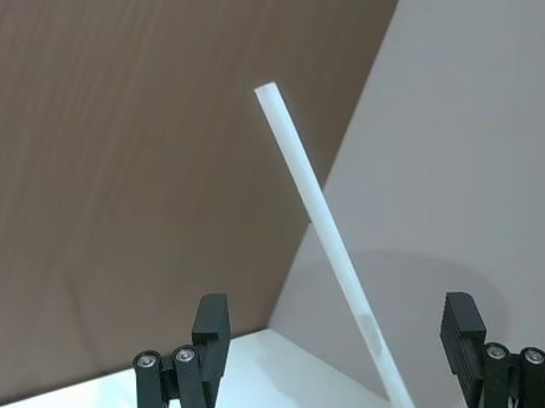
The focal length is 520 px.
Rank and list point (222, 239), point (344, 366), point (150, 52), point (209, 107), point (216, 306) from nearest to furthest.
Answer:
point (216, 306) → point (150, 52) → point (209, 107) → point (222, 239) → point (344, 366)

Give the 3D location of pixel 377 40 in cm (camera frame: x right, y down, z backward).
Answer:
(16.2, -25.2, -78.9)

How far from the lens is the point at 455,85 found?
72.0 centimetres

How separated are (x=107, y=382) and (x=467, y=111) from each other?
572 millimetres

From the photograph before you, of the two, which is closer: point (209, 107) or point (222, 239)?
point (209, 107)

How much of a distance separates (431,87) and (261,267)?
366 mm

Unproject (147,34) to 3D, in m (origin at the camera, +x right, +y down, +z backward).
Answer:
(-0.106, -0.144, -0.453)

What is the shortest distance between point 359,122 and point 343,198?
122 millimetres

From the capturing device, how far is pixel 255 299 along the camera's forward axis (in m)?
0.81

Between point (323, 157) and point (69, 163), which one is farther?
point (323, 157)

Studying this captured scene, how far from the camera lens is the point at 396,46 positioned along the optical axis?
30.28 inches

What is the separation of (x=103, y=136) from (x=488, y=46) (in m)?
0.52

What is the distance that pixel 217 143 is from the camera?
0.59 metres

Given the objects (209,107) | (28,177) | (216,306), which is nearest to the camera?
(216,306)

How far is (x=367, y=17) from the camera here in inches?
28.90

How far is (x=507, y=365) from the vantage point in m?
0.15

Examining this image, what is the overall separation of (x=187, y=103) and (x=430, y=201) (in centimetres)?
39.4

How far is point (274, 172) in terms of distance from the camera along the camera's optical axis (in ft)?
2.34

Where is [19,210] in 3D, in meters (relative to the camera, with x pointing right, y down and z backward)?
(-0.198, 0.005, -0.426)

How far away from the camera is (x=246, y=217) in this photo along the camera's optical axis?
70.1cm

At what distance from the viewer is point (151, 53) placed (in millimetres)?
465

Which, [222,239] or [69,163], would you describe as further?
[222,239]

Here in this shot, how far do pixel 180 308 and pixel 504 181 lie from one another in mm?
459
